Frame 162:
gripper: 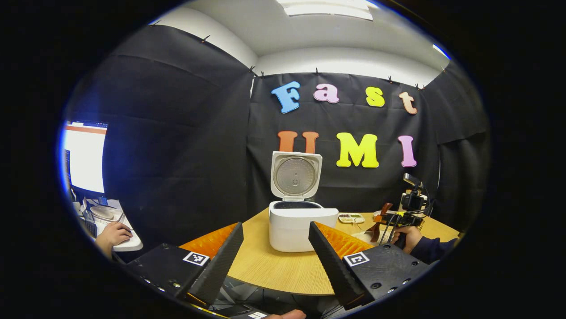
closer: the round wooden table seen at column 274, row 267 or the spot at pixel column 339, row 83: The round wooden table seen at column 274, row 267
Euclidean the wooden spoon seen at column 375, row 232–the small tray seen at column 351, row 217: 36.5 cm
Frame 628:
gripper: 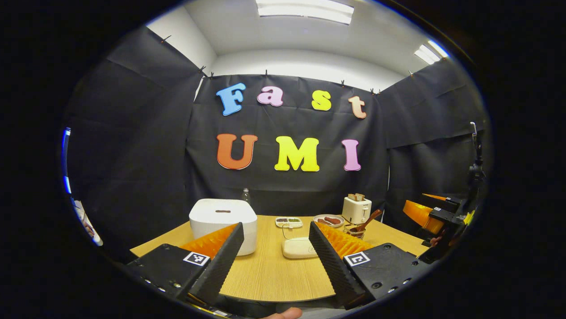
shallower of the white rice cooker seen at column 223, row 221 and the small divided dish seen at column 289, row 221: The white rice cooker
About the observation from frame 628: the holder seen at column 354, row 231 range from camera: 47.1 cm
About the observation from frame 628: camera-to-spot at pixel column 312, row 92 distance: 116.0 cm
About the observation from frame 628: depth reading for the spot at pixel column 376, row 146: 113.9 cm
